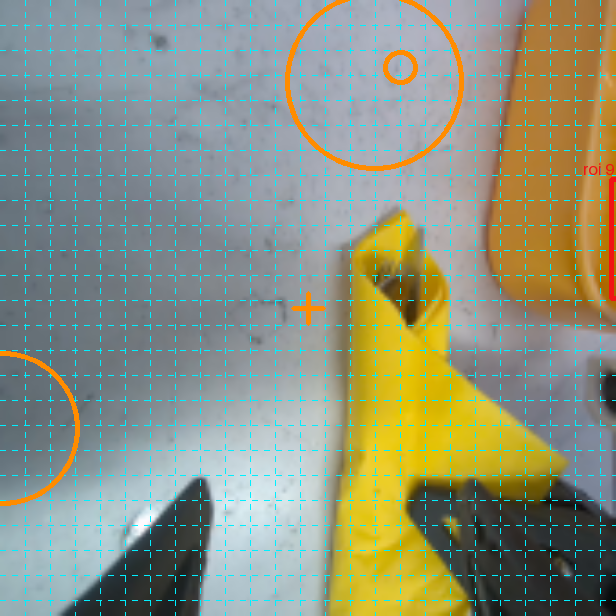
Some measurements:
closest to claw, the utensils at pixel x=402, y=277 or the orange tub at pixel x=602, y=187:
utensils
